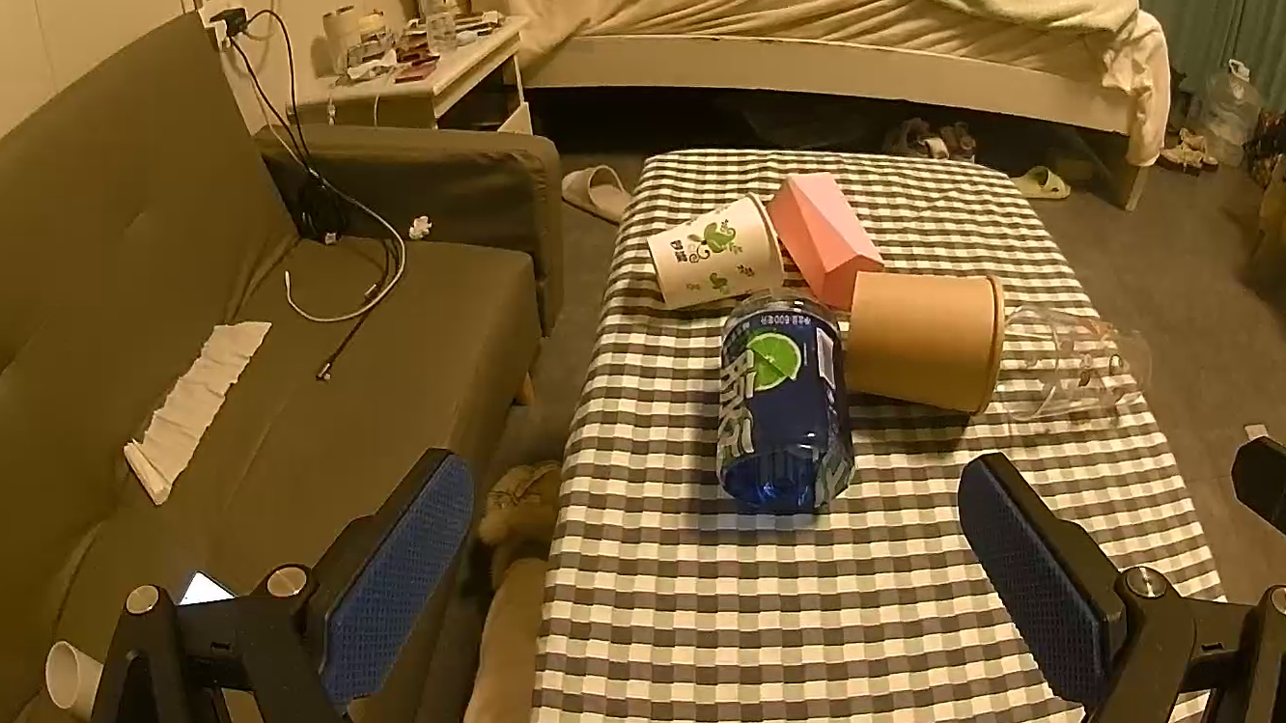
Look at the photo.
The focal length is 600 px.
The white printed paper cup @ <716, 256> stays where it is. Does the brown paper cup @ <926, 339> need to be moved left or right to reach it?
left
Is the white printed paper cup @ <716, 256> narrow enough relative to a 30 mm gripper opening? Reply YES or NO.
NO
